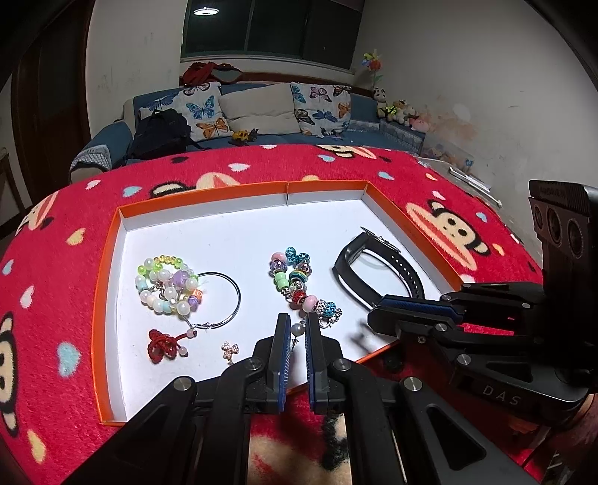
farther of the red knot charm near x=161, y=345 and the orange-rimmed white tray near x=112, y=239 ... orange-rimmed white tray
range to the small gold earring near x=230, y=348 (millimetres) ... 138
the black backpack near x=161, y=133 z-depth (millimetres) ... 980
